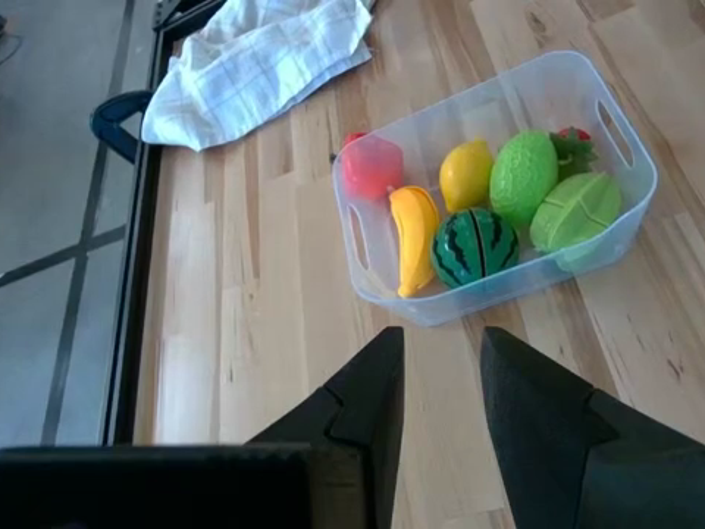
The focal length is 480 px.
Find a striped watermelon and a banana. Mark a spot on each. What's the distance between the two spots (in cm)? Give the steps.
Striped watermelon: at (475, 247), depth ≈ 32.6 cm
Banana: at (411, 235), depth ≈ 35.3 cm
Offset in the image plane ≈ 4.4 cm
Depth offset = 35.3 - 32.6 = 2.7 cm
Straight-line distance = √(offset in the image plane² + depth offset²) = √(4.4² + 2.7²) = 5.2 cm
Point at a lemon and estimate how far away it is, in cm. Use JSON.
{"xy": [467, 174], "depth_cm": 35.7}
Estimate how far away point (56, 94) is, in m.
2.731
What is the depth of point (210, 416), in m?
0.404
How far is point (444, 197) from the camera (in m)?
0.373
